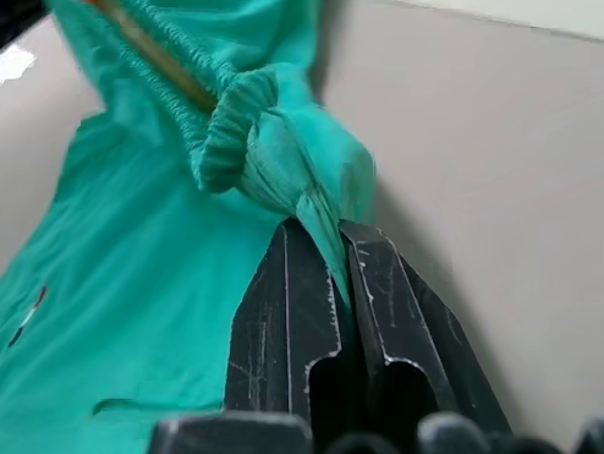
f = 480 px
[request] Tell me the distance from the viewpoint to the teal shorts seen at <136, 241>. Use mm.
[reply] Roughly 243 mm
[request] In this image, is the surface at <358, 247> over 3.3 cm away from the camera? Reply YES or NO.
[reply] YES
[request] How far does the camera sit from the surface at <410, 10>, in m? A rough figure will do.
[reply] Roughly 0.33 m
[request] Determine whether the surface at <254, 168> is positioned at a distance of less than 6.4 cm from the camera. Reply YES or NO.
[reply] NO
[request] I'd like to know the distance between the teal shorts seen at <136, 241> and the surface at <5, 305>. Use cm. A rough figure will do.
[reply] Roughly 8 cm
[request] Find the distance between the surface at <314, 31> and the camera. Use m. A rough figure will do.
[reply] Roughly 0.32 m
